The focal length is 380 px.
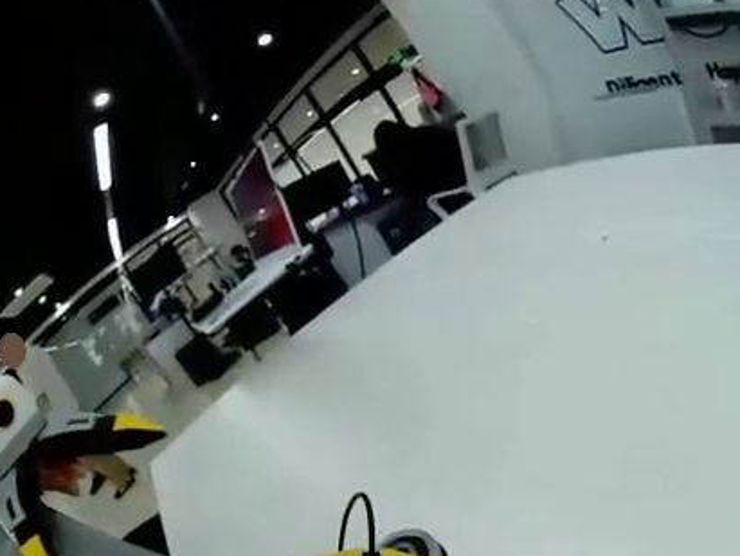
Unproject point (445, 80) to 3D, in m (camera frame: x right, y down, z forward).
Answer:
(0.443, -1.233, 2.079)

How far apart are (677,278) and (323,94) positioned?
403.7 centimetres

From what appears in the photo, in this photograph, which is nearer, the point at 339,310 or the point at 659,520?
the point at 659,520

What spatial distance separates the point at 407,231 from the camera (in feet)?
6.981

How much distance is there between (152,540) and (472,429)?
87.9 cm

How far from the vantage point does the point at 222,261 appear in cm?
418.8

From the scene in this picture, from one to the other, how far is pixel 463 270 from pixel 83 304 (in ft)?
17.141

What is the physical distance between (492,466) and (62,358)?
17.747ft

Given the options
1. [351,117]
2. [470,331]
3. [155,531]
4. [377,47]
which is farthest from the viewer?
[351,117]

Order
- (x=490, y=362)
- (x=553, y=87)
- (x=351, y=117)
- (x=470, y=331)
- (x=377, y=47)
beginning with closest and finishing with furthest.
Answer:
(x=490, y=362), (x=470, y=331), (x=553, y=87), (x=377, y=47), (x=351, y=117)

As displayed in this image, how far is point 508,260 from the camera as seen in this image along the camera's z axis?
20.05 inches

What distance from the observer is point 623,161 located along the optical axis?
29.35 inches

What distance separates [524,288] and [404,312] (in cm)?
17.1

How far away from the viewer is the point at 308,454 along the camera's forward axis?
31.9 centimetres

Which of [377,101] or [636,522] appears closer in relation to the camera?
[636,522]

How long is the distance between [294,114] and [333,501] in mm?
4443

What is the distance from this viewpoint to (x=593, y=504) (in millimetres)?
148

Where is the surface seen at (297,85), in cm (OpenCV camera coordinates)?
(-77.4, -218.4, 381.8)

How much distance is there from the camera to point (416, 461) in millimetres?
247

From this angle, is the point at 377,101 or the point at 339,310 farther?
the point at 377,101

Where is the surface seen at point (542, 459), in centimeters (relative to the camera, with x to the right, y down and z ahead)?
(10.6, 10.5, 19.4)

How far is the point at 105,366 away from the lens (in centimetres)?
398.0

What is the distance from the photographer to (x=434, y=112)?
7.355ft
